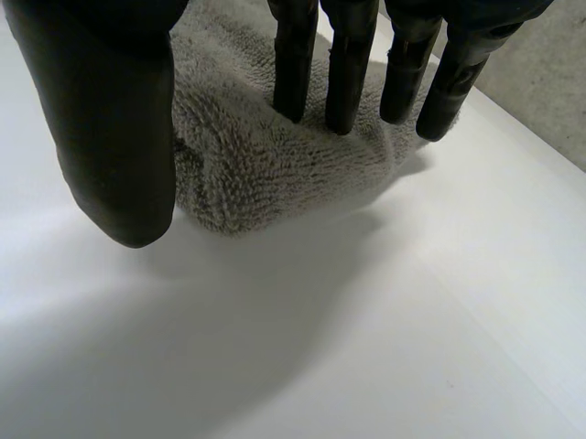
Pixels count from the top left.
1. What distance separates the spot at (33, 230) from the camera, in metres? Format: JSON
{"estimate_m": 0.22}
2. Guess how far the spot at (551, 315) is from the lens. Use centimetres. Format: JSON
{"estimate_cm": 31}
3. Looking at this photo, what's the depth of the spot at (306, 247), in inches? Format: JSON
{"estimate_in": 11}
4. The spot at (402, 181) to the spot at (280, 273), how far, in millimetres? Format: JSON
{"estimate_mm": 181}
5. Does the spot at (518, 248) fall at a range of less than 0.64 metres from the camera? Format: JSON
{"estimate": true}
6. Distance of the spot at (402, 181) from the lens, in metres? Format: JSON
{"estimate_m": 0.36}
